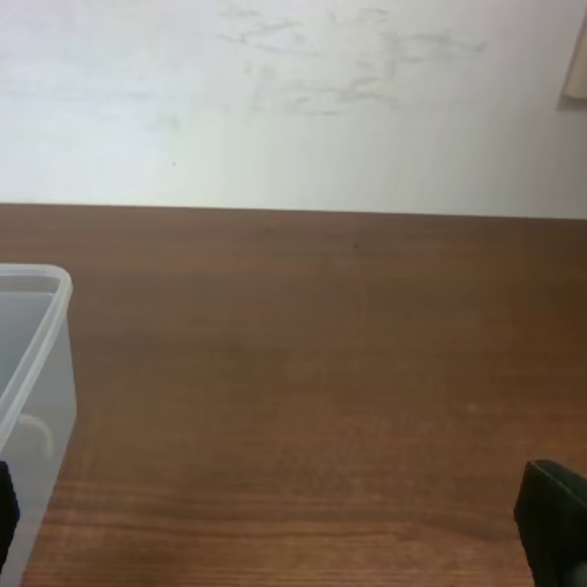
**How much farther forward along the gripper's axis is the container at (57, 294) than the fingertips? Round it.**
Around 18 cm forward.

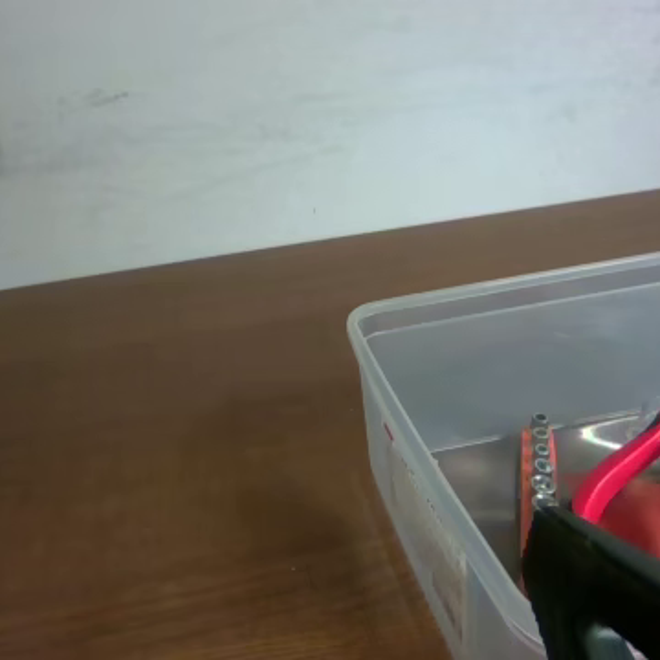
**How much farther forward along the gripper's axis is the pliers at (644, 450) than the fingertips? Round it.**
Around 16 cm forward.

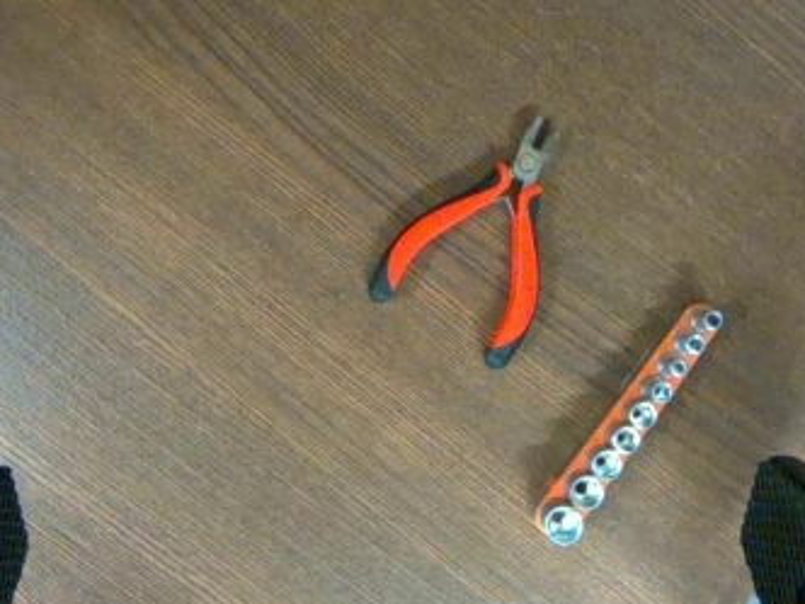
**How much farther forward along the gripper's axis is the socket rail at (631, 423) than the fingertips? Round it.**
Around 19 cm forward.

